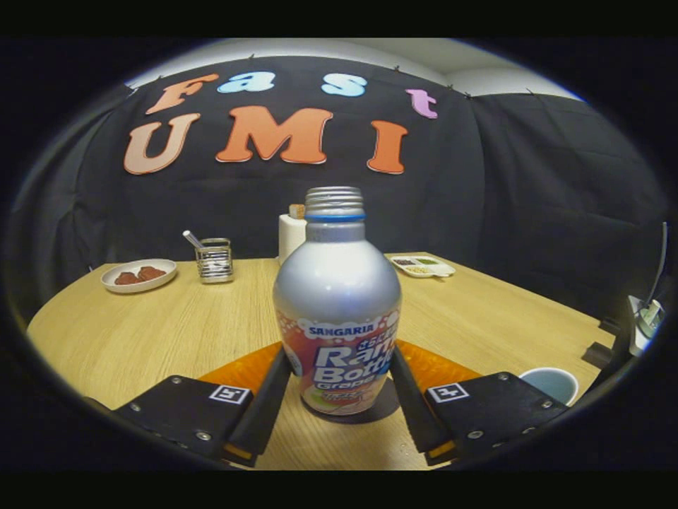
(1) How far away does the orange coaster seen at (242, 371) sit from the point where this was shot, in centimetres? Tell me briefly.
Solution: The range from the camera to the orange coaster seen at (242, 371) is 9.2 cm.
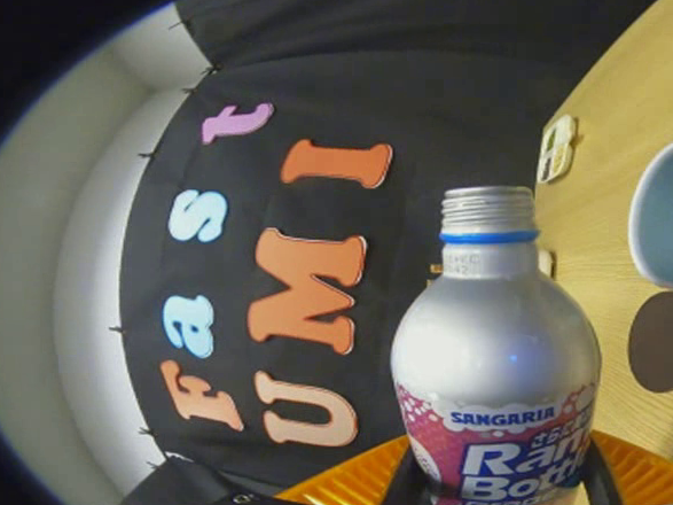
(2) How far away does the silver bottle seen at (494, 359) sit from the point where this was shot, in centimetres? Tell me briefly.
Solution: The range from the camera to the silver bottle seen at (494, 359) is 7.6 cm.
